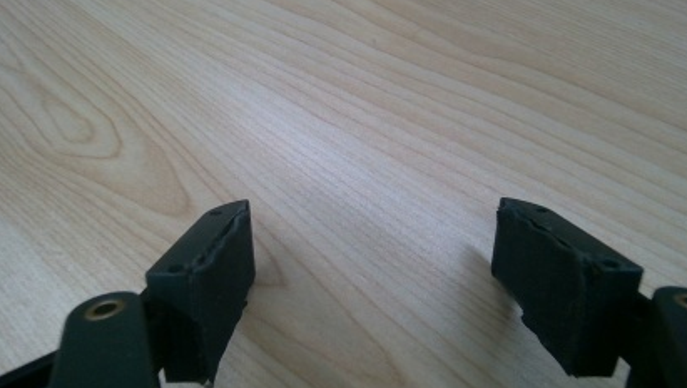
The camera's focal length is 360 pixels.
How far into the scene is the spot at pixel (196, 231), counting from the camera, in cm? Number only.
7.3
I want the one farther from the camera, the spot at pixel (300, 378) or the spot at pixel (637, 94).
spot at pixel (637, 94)
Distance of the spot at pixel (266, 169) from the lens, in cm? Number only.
12.3
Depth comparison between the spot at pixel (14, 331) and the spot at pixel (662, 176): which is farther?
spot at pixel (662, 176)
